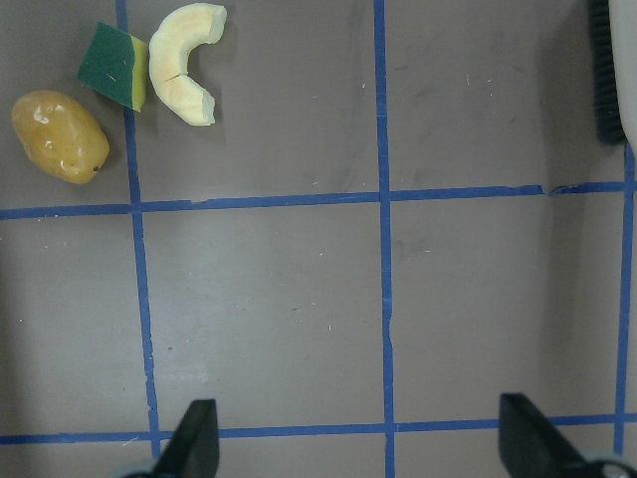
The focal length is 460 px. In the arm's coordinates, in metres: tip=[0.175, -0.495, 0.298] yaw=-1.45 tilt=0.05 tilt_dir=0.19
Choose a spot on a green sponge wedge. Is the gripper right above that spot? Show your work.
Green sponge wedge: at (113, 67)
Spot straight below the gripper: (336, 283)
Gap right in the image: about -0.196 m
Gap up in the image: about 0.206 m
Image right, in the arm's axes = (cos(yaw), sin(yaw)) = (cos(-1.45), sin(-1.45)) = (0.121, -0.993)
Image up, in the arm's axes = (-sin(yaw), cos(yaw)) = (0.993, 0.121)
Move = gap right * image right + gap up * image up = -0.196 * (0.121, -0.993) + 0.206 * (0.993, 0.121) = (0.181, 0.220) m
Goal = tip + move = (0.175, -0.495) + (0.181, 0.220) = (0.356, -0.275) m
Distance to move = sqrt(0.181^2 + 0.220^2) = 0.285 m
Lined up (within 0.02 m)? 0.285 >= 0.02, so no
